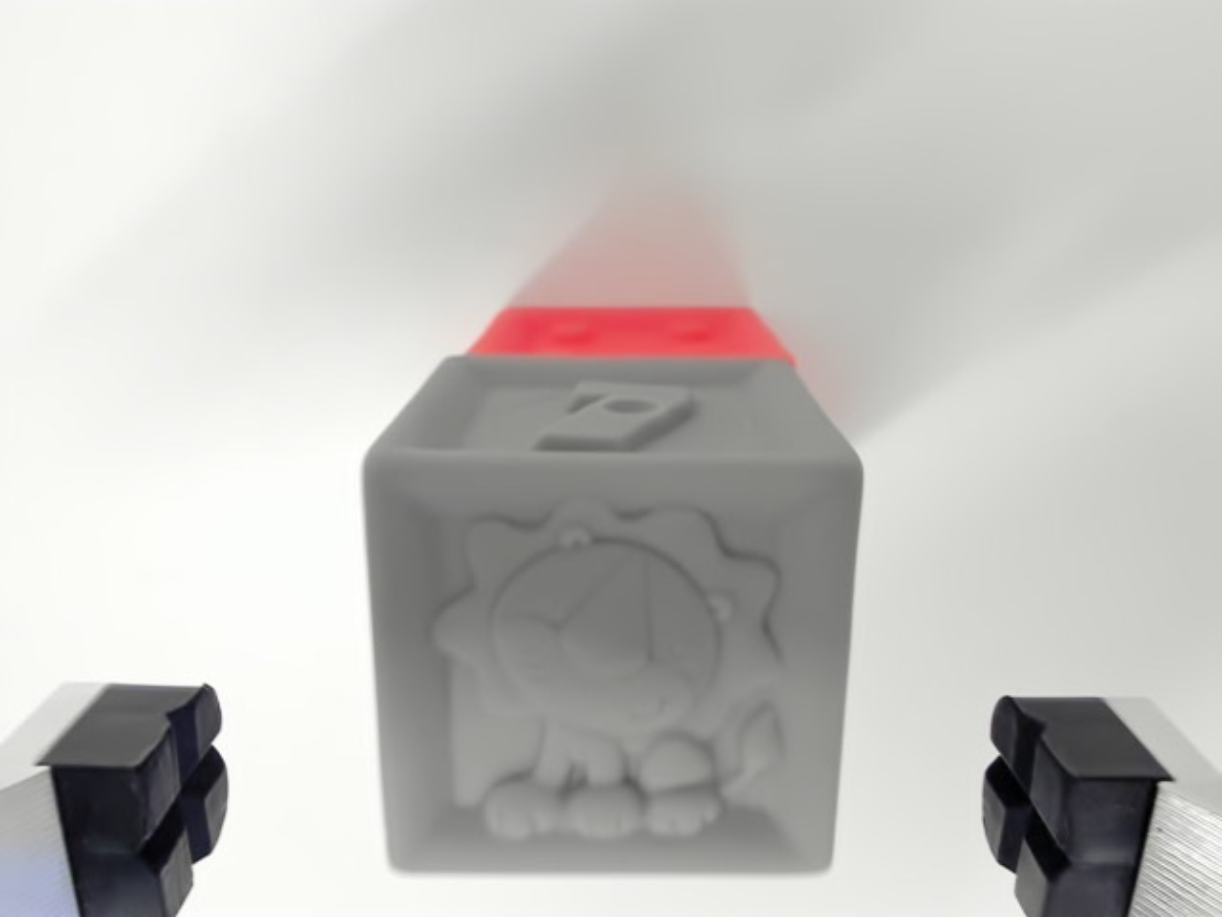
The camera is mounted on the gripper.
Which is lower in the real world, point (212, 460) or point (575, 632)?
point (212, 460)

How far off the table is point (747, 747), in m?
0.106

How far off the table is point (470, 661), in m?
0.106

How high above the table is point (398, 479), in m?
0.107

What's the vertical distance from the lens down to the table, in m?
0.208

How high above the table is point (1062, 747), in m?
0.125

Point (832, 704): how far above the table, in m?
0.105

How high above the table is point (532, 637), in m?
0.107

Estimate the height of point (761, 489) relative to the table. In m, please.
0.105

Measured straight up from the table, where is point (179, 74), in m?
0.000

